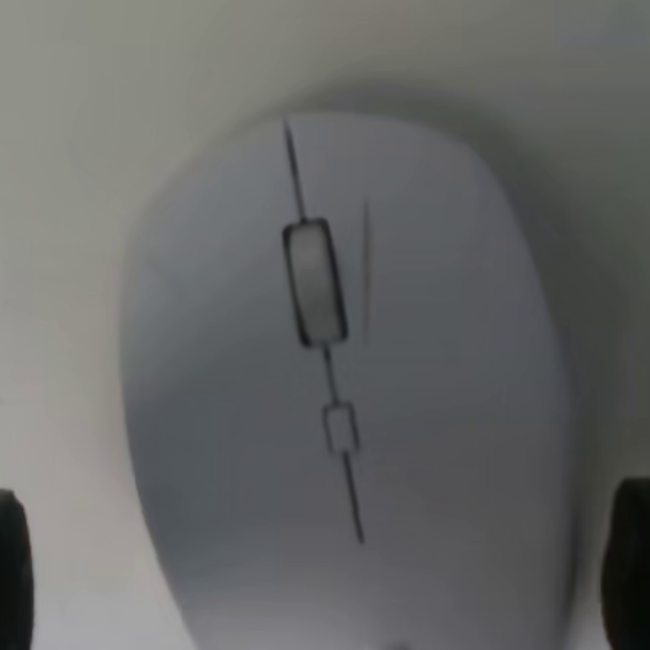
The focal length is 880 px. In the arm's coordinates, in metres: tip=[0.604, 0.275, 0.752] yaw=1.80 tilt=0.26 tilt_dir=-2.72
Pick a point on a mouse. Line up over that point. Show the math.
Mouse: pixel (342, 388)
Going straight down, the gripper lands at: (307, 521)
Error right in the picture ≈ 0.006 m
Error up in the picture ≈ 0.019 m
Picture right, in the arm's axes = (cos(yaw), sin(yaw)) = (cos(1.80), sin(1.80)) = (-0.227, 0.974)
Picture up, in the arm's axes = (-sin(yaw), cos(yaw)) = (-0.974, -0.227)
Move = error right * picture right + error up * picture up = 0.006 * (-0.227, 0.974) + 0.019 * (-0.974, -0.227) = (-0.020, 0.002) m
New position = tip + move = (0.604, 0.275) + (-0.020, 0.002) = (0.584, 0.277) m
Distance to move = sqrt((-0.020)^2 + 0.002^2) = 0.02010 m
Lined up to begin with (within 0.02 m)? 0.02010 >= 0.02, so no
